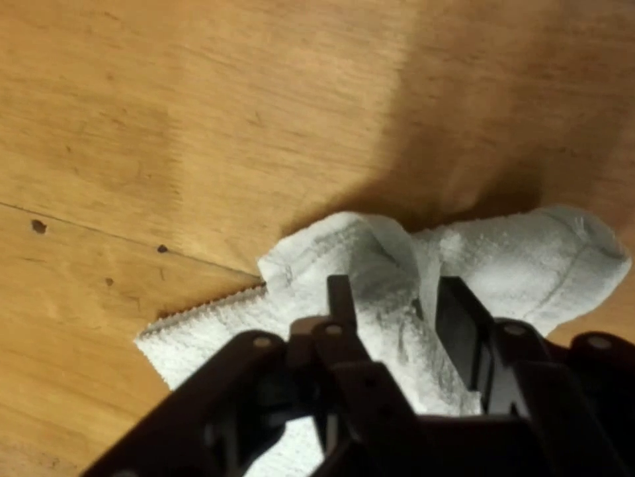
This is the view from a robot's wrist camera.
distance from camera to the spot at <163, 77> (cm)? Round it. From the lens, the spot at <163, 77> is about 20 cm away.
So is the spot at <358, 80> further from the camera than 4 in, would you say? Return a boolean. True
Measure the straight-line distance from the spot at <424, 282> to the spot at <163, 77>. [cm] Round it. Measured in 3D, the distance from the spot at <424, 282> to the spot at <163, 77> is 13 cm.
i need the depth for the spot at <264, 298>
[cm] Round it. In camera coordinates, the spot at <264, 298> has a depth of 24 cm.
